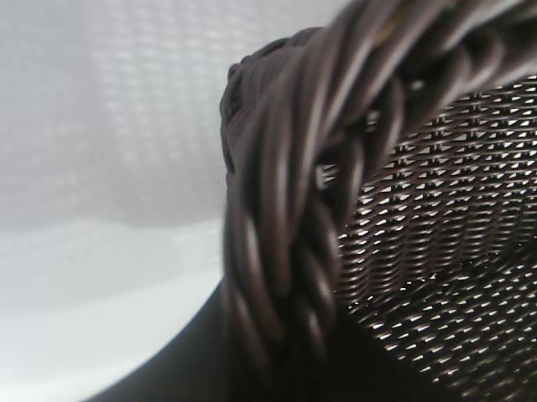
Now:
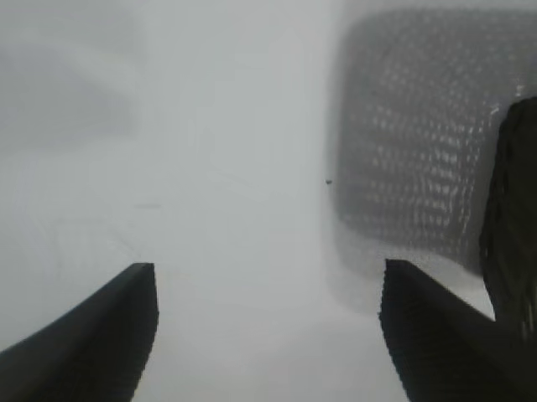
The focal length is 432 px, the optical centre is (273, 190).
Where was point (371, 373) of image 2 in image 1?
out of view
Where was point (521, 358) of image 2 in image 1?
on the gripper
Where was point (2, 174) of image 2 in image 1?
out of view
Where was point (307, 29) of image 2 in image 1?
out of view
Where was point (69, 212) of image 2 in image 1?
out of view
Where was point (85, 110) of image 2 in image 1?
out of view
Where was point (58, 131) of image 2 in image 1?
out of view
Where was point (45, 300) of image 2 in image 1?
out of view
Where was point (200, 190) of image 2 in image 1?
out of view
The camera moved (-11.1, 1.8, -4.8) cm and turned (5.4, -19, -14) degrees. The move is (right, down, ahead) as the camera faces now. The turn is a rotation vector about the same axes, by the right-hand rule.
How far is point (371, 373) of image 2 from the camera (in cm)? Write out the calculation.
Same point in image 1: out of view, so can't triangulate
Depth ≈ 33.2 cm
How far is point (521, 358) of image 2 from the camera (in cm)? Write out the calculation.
Same point in image 1: it moves with the camera, so can't triangulate
Depth ≈ 7.4 cm
